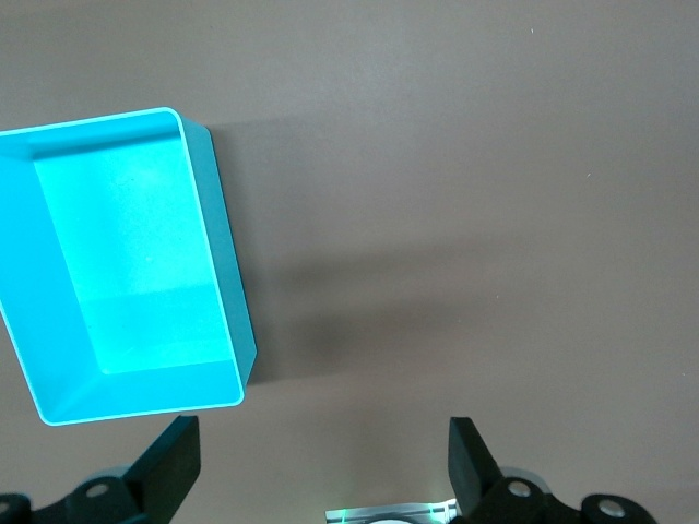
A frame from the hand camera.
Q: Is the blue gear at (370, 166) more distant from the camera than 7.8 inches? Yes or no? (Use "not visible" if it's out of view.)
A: not visible
